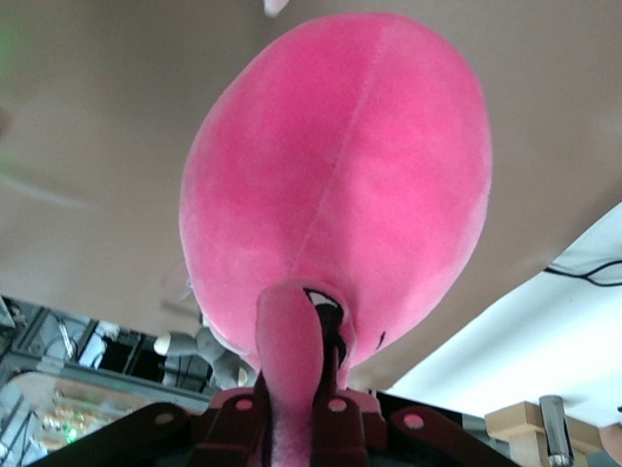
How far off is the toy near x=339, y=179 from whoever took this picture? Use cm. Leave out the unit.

16.2

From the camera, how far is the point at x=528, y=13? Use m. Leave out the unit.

0.462

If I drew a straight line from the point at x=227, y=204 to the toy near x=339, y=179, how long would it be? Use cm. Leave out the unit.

4.3

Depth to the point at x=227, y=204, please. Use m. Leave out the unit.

0.170

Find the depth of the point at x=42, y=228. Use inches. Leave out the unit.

36.2

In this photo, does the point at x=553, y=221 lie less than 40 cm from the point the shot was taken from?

no

